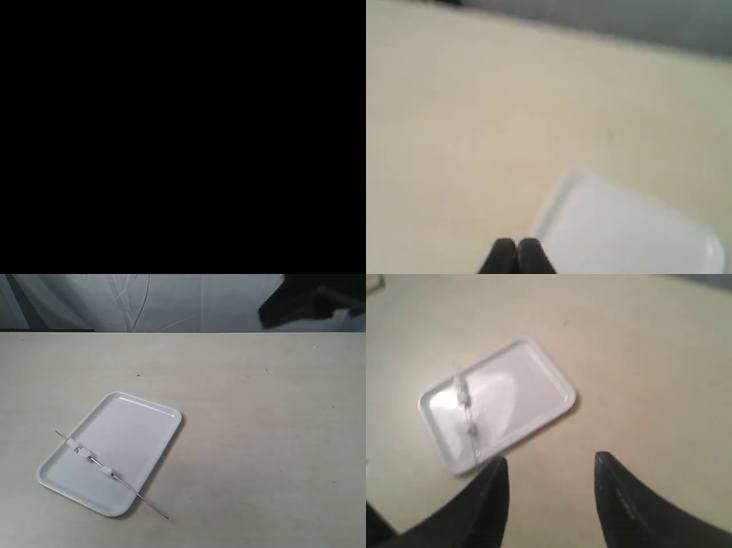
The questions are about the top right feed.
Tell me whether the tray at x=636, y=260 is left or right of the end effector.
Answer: right
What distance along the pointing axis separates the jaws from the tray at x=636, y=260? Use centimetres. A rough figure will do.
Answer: 25 centimetres
